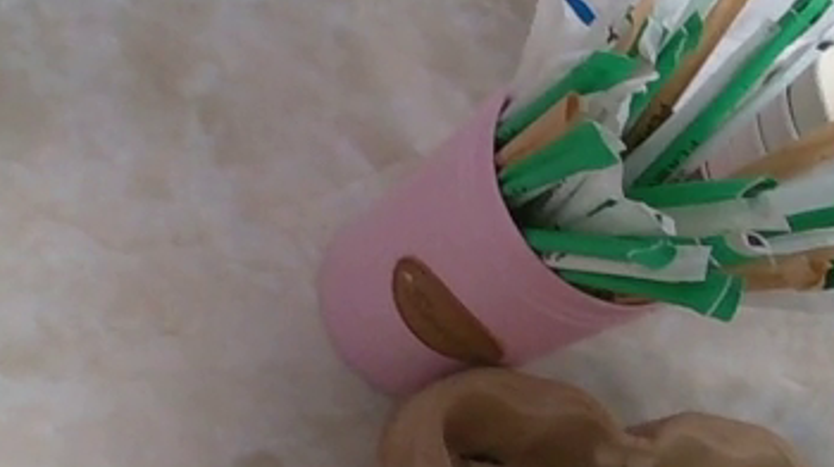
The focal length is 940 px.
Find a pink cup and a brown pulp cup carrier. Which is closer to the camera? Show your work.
Pink cup: at (434, 284), depth ≈ 37.6 cm
Brown pulp cup carrier: at (482, 441), depth ≈ 41.3 cm
Compare the depths: 37.6 < 41.3
Closer to the camera: pink cup
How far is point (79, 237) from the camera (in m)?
0.427
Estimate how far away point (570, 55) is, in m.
0.283
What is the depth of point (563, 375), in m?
0.509
